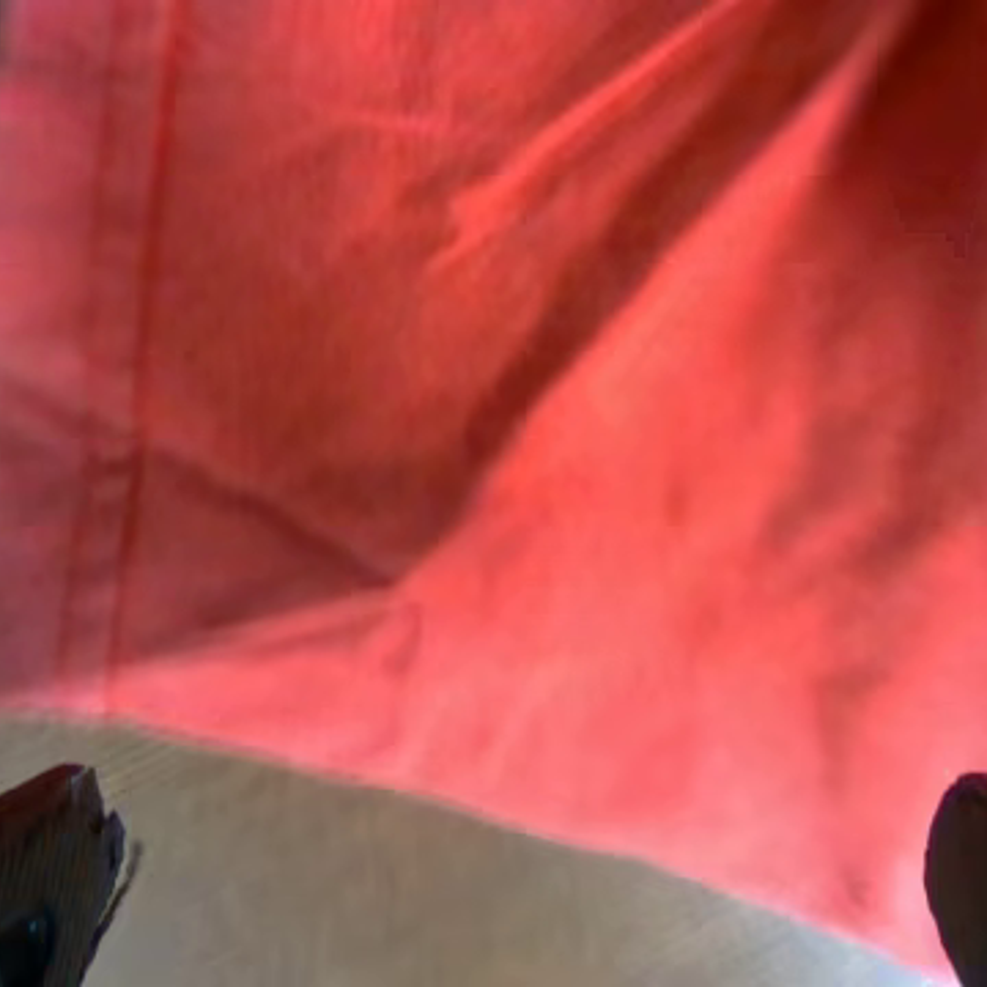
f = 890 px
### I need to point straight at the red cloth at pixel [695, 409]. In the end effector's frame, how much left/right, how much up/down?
Right: 2.7 centimetres, then up: 2.5 centimetres

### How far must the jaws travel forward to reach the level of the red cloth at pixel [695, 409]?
Approx. 6.0 centimetres

